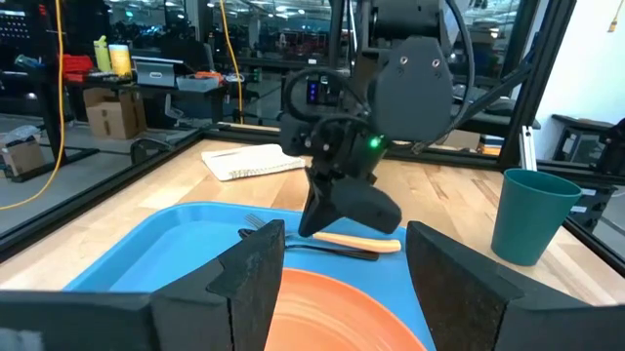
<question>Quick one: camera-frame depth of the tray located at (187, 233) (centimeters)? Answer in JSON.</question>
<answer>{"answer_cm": 40.9}</answer>
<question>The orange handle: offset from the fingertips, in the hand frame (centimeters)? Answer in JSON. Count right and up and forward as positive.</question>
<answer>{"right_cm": 7.6, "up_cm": -16.5, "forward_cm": 25.3}</answer>
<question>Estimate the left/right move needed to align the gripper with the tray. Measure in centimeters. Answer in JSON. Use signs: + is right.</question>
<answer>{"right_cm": -17.6}</answer>
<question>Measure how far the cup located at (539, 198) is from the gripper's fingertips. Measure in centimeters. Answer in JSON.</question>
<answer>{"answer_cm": 36.5}</answer>
